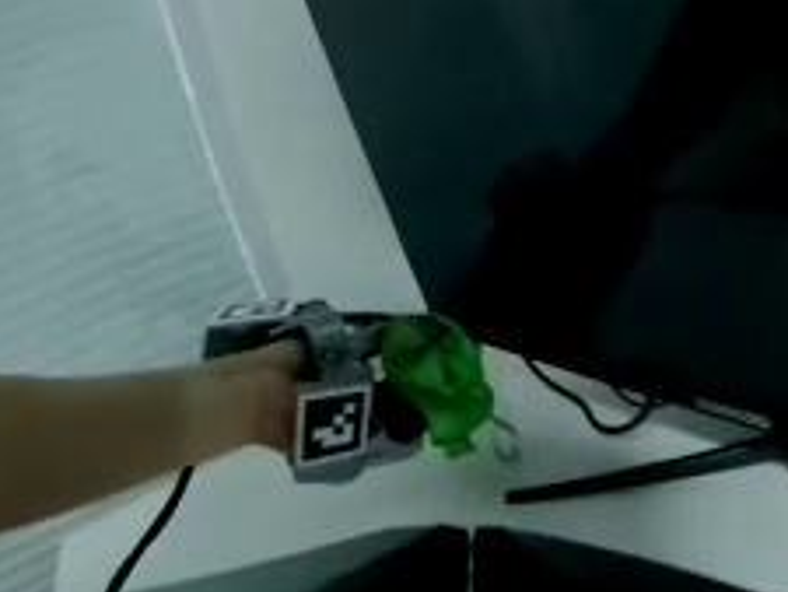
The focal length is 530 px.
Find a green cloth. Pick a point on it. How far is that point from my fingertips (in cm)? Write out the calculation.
Where the fingertips would meet: at (437, 514), depth ≈ 10.7 cm
Green cloth: at (432, 359), depth ≈ 39.4 cm
Forward = object depth − fingertip depth = 39.4 − 10.7 = 28.7 cm
Right of the fingertips ≈ -2.1 cm
Down from the fingertips ≈ 1.8 cm
Straight-line distance = √(forward² + right² + down²) = √(28.7² + (-2.1)² + 1.8²) = 28.8 cm
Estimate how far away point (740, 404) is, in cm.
25.8
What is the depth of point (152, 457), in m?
0.264
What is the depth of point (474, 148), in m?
0.332
